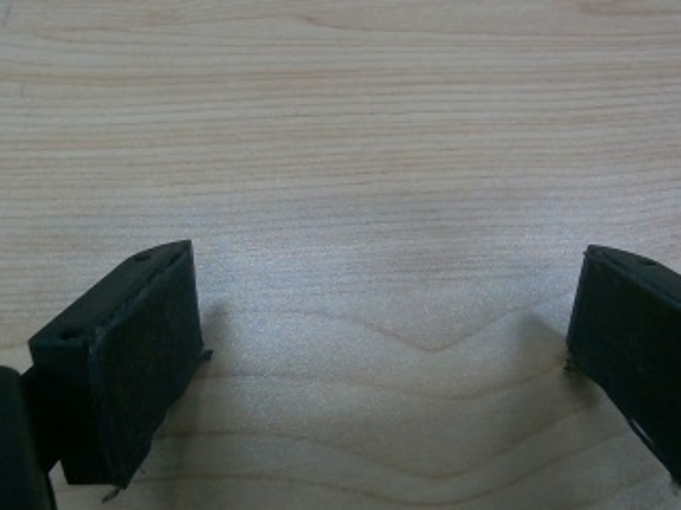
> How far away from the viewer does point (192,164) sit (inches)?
5.0
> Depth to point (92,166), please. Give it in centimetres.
12.7
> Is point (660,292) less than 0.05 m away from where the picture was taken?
No
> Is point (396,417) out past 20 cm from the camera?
No
